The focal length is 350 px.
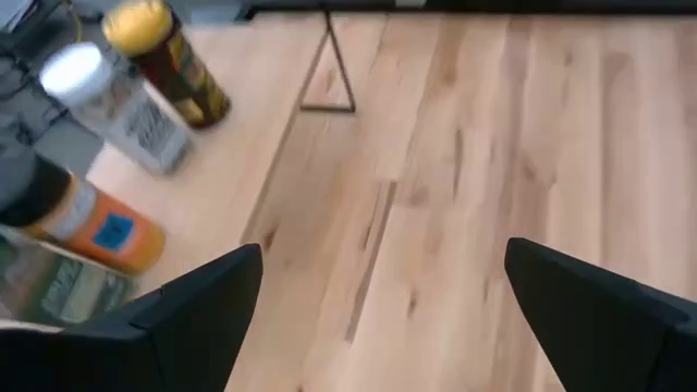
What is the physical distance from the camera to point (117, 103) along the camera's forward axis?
0.256 meters

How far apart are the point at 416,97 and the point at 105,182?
0.392 meters

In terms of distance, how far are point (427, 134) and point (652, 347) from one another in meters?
0.428

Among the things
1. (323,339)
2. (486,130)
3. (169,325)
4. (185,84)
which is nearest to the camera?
(169,325)

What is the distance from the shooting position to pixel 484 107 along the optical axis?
47.5cm

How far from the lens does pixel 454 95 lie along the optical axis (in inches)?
19.46

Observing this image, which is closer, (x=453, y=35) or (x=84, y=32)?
(x=453, y=35)

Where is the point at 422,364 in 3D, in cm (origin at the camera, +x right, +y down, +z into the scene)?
(6.9, 16.0, 34.2)

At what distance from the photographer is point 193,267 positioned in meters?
0.271

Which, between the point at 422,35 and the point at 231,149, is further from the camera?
the point at 422,35

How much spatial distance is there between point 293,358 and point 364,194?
0.204 meters

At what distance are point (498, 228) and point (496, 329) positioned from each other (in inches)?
4.28

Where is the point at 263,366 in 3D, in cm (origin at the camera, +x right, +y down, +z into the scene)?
(-9.3, 17.5, 36.8)

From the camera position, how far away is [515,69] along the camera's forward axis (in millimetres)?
497

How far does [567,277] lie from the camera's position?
0.080 meters

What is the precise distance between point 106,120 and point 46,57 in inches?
104.95

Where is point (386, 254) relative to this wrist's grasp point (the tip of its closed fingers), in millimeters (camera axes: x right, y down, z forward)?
(29, 43, 293)

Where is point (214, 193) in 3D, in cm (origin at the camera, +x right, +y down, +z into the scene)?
(-11.8, -0.6, 30.2)

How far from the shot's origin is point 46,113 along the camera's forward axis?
1.876 m

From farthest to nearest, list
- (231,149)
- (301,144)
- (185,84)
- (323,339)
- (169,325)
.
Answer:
(301,144) → (323,339) → (231,149) → (185,84) → (169,325)

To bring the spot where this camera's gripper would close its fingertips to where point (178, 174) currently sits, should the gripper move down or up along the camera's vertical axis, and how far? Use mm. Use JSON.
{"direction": "up", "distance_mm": 42}

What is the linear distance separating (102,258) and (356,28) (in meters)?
0.526

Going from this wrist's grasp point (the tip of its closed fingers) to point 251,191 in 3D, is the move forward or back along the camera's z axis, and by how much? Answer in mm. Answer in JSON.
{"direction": "forward", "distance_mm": 186}

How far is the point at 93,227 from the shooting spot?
0.746 ft

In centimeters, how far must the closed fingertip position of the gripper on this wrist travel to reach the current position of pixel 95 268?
22.2

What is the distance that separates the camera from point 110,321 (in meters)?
0.061

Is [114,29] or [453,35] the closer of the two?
[114,29]
